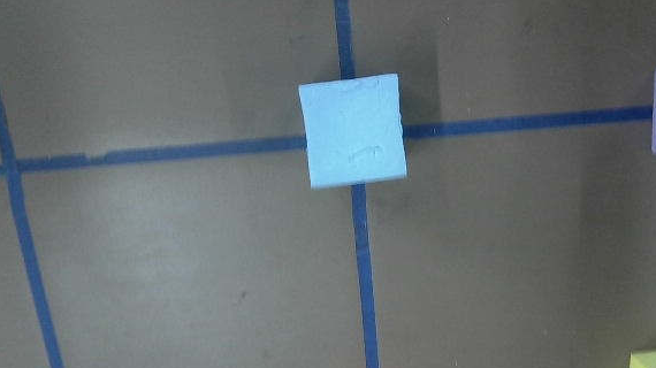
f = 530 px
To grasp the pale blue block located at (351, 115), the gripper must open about 5.7 cm.
